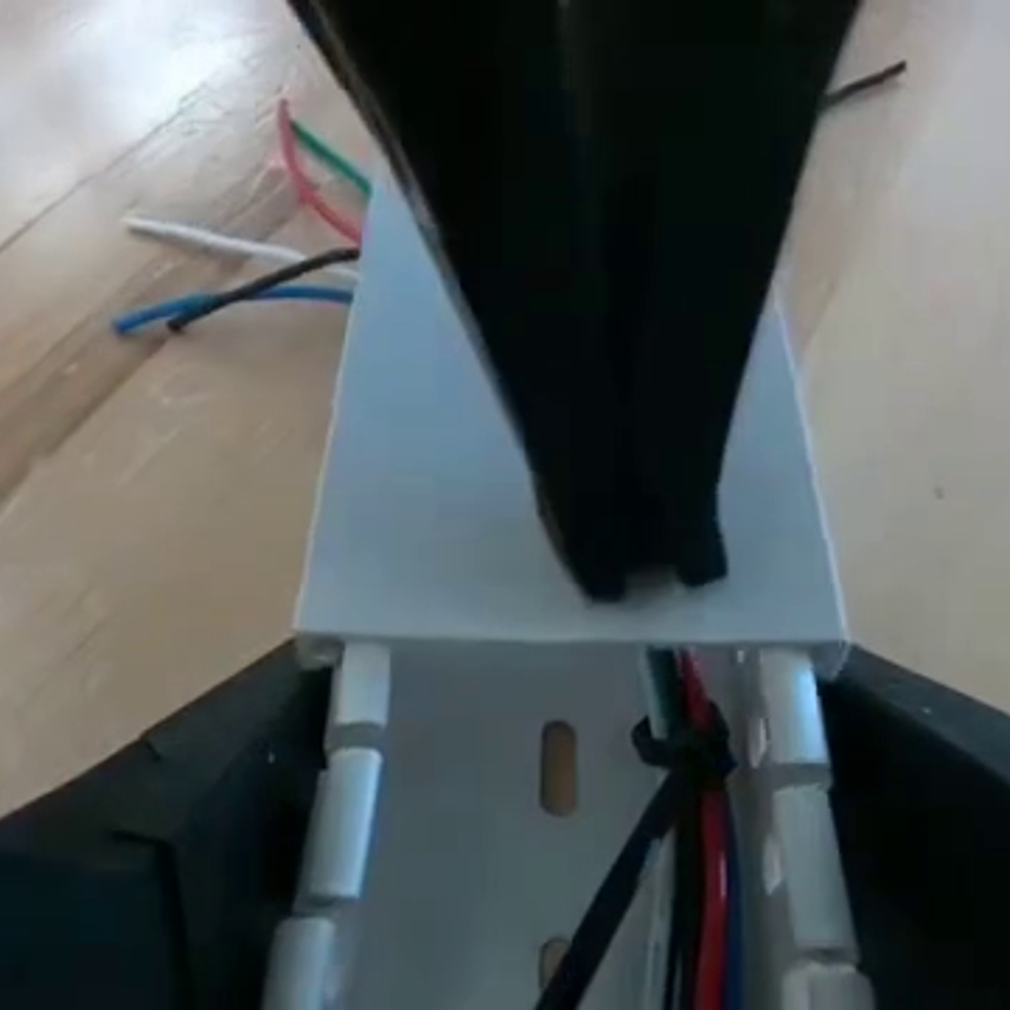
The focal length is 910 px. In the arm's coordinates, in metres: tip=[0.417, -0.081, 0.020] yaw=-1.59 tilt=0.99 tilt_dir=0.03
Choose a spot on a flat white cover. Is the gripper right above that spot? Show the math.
Flat white cover: at (453, 486)
Where the gripper would land: (571, 666)
Offset right in the image ≈ -0.012 m
Offset up in the image ≈ 0.009 m
Image right, in the arm's axes = (cos(yaw), sin(yaw)) = (cos(-1.59), sin(-1.59)) = (-0.019, -1.000)
Image up, in the arm's axes = (-sin(yaw), cos(yaw)) = (1.000, -0.019)
Move = offset right · image right + offset up · image up = -0.012 · (-0.019, -1.000) + 0.009 · (1.000, -0.019) = (0.009, 0.012) m
Goal = tip + move = (0.417, -0.081) + (0.009, 0.012) = (0.426, -0.069) m
Distance to move = √(0.009² + 0.012²) = 0.015 m
Lined up (within 0.02 m)? 0.015 < 0.02, so yes
